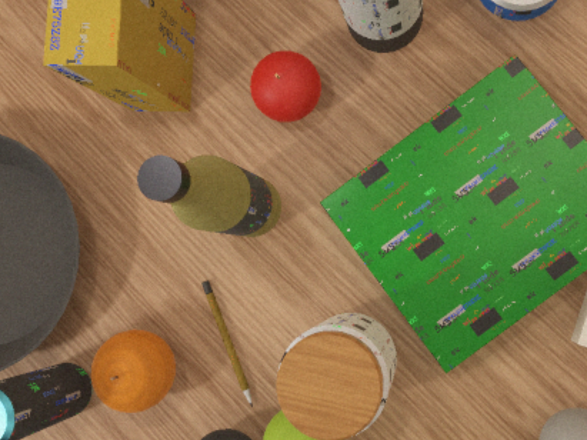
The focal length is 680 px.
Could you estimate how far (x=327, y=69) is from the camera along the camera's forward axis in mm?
666

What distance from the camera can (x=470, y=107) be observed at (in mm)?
612

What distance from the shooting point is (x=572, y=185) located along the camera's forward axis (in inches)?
23.23

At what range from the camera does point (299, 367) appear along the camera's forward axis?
1.646 feet

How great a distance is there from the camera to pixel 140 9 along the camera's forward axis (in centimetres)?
56.9

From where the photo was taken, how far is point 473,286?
23.71 inches

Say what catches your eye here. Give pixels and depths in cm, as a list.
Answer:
- box [483, 213]: 60.4 cm

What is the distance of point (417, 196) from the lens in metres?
0.617
